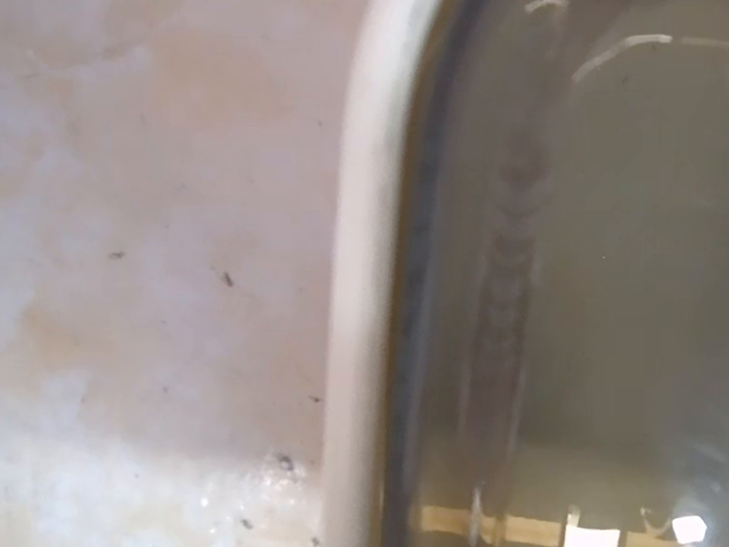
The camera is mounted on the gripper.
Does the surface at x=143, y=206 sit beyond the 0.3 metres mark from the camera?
no
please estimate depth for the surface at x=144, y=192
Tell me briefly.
Close to 0.139 metres.
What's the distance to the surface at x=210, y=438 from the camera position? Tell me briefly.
Approximately 0.142 metres.
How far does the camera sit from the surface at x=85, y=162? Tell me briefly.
0.140 metres, roughly.
